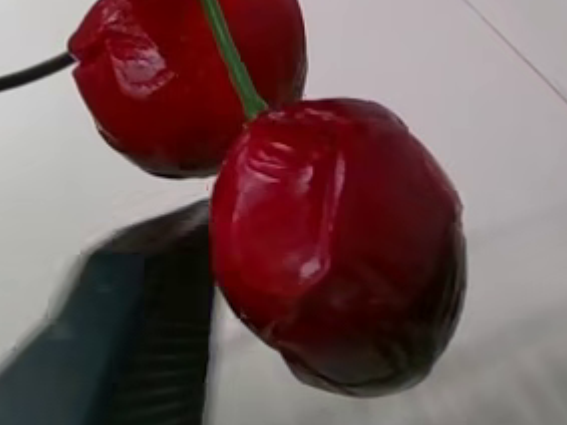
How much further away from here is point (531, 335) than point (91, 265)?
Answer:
9.4 inches
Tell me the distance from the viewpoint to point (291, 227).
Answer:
3.0 inches
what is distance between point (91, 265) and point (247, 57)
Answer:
1.1 inches
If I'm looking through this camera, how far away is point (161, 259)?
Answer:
3.0 inches
